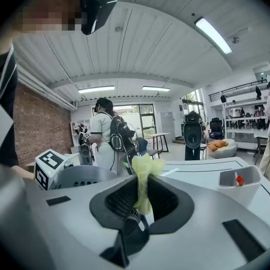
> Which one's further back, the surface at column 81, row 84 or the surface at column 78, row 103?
The surface at column 78, row 103
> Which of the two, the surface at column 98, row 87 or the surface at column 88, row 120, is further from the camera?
The surface at column 88, row 120
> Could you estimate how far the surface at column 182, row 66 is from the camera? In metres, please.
~1.80 m
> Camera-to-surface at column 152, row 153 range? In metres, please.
~1.83 m
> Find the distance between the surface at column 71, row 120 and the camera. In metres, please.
~3.42 m
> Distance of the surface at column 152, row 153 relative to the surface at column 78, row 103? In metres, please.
~4.15 m
